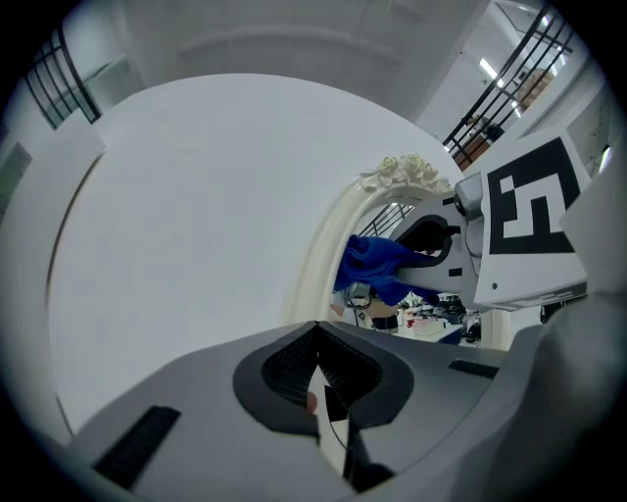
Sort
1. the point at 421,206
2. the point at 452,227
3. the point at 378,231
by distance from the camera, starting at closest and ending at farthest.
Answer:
the point at 452,227
the point at 421,206
the point at 378,231

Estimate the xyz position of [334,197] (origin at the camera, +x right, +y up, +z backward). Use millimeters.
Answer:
(28, 73, -201)

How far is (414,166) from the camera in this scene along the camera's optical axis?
23.5 cm

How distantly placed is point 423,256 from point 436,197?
2.65 inches

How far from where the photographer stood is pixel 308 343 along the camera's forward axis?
0.088 meters

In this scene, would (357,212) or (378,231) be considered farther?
(378,231)

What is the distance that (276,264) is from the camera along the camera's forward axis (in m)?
0.173

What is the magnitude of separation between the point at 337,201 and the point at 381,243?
0.089 metres

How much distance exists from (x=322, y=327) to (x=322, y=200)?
0.172m

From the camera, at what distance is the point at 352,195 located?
0.667 feet

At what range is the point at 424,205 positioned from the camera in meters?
0.131

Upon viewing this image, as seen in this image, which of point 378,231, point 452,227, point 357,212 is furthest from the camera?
point 378,231

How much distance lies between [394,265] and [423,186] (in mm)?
224

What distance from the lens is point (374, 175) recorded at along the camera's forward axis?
0.726 feet

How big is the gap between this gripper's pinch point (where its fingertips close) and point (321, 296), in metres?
0.042

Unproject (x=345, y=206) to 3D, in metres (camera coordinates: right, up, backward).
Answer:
(0.041, 0.058, -0.195)

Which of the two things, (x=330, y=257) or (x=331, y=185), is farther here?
(x=331, y=185)

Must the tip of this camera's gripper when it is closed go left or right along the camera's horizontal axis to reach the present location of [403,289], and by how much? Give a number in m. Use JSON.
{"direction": "right", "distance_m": 0.091}

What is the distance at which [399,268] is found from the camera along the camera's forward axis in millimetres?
147

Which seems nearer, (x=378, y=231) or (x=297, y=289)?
(x=297, y=289)

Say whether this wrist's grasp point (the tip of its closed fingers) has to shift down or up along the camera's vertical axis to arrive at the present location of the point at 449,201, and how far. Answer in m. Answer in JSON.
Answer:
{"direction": "up", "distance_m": 0.097}

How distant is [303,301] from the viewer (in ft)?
0.481

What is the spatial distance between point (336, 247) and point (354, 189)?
0.324 ft

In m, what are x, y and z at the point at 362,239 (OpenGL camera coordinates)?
(0.051, 0.010, -0.154)

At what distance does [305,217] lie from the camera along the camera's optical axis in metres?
0.199

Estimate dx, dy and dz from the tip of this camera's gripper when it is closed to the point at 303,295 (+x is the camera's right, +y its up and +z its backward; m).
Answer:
(-0.020, 0.005, -0.039)

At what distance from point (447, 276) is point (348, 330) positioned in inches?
3.75
